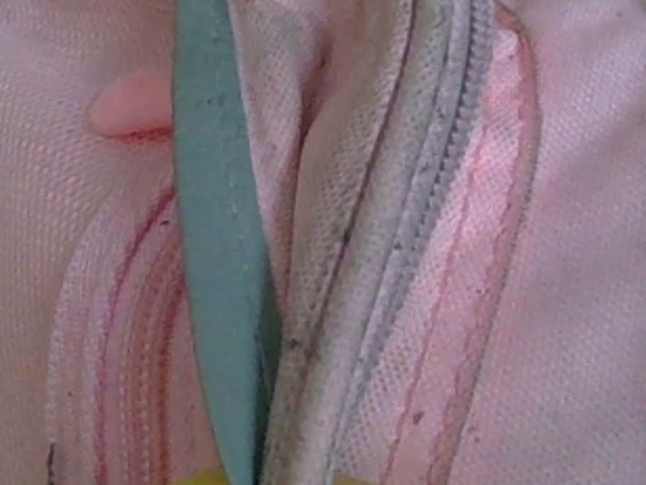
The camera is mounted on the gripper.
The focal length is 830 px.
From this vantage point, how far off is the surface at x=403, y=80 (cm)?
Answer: The depth is 10 centimeters.
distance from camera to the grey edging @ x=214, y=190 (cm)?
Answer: The depth is 10 centimeters.
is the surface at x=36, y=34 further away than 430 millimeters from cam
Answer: No
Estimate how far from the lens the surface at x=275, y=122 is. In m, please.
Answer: Maybe 0.11 meters.
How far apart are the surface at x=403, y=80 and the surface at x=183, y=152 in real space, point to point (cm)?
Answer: Just about 3 centimeters.
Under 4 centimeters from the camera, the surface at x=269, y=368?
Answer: No
